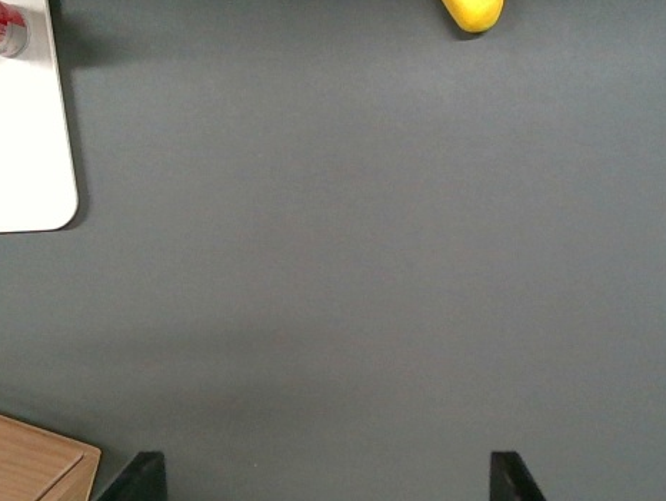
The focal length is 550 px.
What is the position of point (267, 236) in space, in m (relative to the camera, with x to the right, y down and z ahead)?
(-0.072, -0.015, 0.621)

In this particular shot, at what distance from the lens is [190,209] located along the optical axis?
620 mm

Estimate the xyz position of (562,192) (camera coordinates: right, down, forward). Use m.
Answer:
(0.253, -0.064, 0.599)

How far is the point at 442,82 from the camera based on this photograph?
58.6 centimetres

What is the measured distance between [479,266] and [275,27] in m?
0.338

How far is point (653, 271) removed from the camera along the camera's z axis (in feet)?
1.996

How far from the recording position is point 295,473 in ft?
2.190

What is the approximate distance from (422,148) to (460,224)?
0.307 feet

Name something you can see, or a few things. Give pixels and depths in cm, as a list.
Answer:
- cabinet (23,465): 60.3 cm

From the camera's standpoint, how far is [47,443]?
0.652 metres

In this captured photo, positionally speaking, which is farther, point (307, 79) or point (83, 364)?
point (83, 364)

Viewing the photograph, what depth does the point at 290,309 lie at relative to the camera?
2.080 ft

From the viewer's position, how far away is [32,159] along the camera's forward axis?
61.8 cm

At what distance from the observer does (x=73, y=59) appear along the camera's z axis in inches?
23.61

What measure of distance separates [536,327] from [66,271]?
543 mm

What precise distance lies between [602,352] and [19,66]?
2.366 ft

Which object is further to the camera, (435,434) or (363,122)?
(435,434)

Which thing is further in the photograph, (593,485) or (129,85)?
(593,485)
